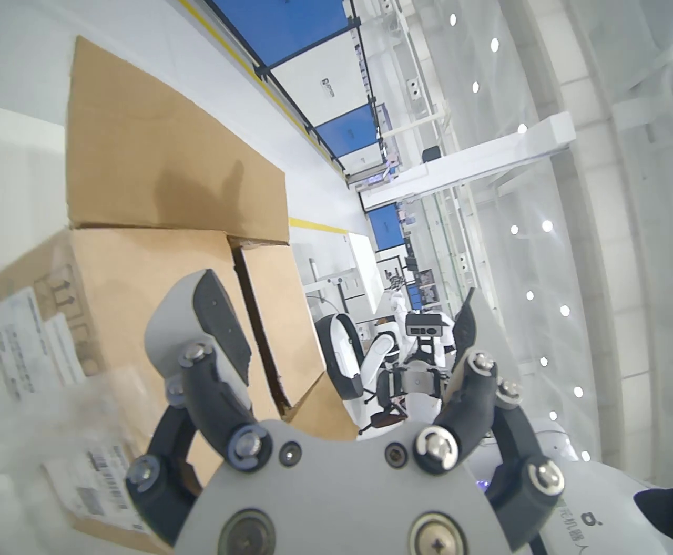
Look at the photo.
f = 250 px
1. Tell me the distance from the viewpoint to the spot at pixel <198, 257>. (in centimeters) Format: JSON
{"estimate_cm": 23.3}
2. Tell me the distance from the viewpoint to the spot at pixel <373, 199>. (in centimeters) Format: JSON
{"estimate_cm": 601.0}
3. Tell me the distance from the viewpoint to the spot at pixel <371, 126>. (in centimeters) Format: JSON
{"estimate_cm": 407.4}
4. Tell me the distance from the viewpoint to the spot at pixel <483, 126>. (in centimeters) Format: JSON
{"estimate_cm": 521.4}
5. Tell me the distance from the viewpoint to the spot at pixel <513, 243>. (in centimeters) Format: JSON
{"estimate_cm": 567.3}
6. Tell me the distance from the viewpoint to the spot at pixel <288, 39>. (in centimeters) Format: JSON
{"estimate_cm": 227.5}
